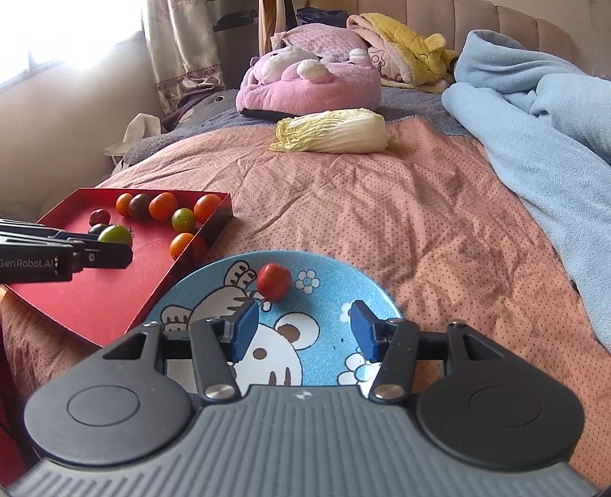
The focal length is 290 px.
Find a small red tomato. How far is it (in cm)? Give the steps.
Pixel: (272, 281)
Edges: (264, 298), (281, 265)
Apparent size = √((281 - 264)² + (298 - 265)²) = 37 px
Actual size ≈ 3.1 cm
Distance from the camera = focal length · actual size / apparent size = 290 · 3.1 / 37 = 24.3 cm
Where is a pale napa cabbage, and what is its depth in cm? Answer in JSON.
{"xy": [332, 135], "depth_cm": 45.2}
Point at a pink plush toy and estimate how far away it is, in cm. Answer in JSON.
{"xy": [309, 84], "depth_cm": 53.5}
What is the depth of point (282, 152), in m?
0.493
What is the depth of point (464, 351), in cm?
6.9
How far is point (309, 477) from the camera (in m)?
0.034
